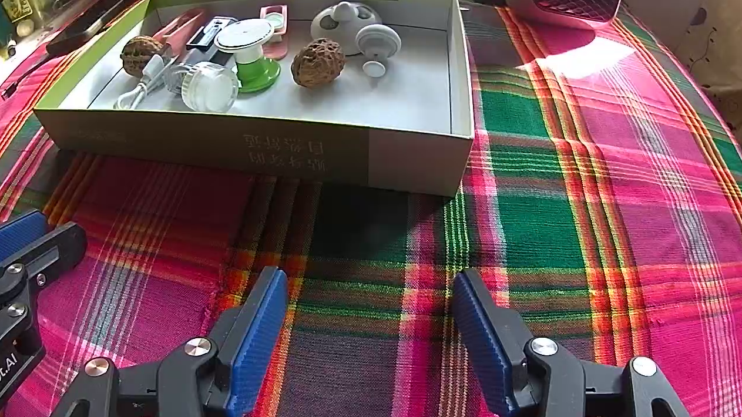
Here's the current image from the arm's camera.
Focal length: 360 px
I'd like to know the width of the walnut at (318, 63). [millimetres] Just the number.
29

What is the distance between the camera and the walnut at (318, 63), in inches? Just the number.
6.9

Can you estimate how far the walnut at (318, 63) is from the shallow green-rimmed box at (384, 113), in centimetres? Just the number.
4.2

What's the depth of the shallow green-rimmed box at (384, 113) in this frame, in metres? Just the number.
0.181

